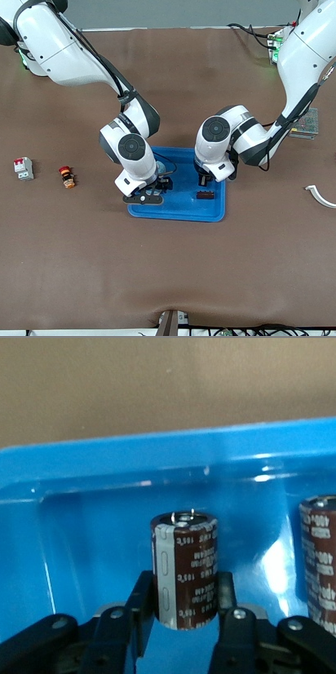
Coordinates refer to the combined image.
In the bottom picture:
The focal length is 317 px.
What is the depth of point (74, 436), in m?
0.153
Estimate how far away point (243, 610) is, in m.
0.120
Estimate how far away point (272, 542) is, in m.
0.159
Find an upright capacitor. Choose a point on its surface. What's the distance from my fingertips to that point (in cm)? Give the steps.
Where the fingertips would meet: at (185, 601), depth ≈ 16.4 cm
Upright capacitor: at (185, 569), depth ≈ 12.5 cm
Ahead = object depth − fingertip depth = 12.5 − 16.4 = -3.9 cm
Right of the fingertips ≈ 0.2 cm
Down from the fingertips ≈ -2.7 cm
Straight-line distance = √(ahead² + right² + down²) = √((-3.9)² + 0.2² + (-2.7)²) = 4.7 cm
